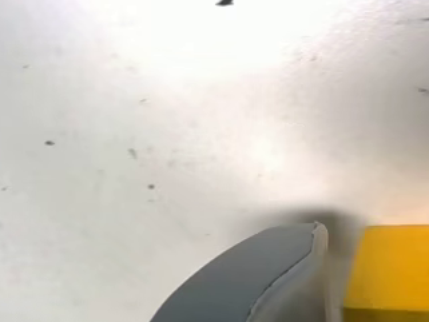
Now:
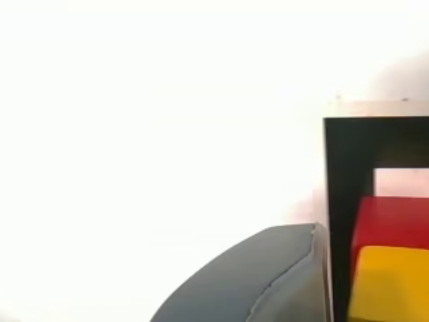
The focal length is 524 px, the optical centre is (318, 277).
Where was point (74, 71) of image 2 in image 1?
out of view
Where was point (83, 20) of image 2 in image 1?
out of view
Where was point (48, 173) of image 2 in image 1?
out of view
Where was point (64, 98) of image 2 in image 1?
out of view
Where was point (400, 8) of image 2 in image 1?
out of view
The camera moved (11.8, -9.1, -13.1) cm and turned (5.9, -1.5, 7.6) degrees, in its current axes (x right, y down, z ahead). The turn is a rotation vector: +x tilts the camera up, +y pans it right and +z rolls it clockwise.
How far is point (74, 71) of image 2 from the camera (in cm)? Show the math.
Same point in image 1: out of view, so can't triangulate
Depth by eye ≈ 18.8 cm
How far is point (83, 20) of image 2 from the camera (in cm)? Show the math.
Same point in image 1: out of view, so can't triangulate
Depth by eye ≈ 17.9 cm
